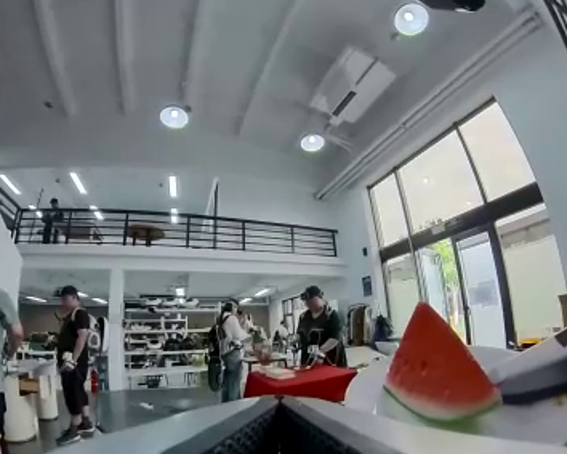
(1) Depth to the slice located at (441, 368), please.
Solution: approx. 0.11 m
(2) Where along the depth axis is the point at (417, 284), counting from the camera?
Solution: approx. 4.39 m
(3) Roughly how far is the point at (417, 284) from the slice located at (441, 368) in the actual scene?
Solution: approx. 5.08 m
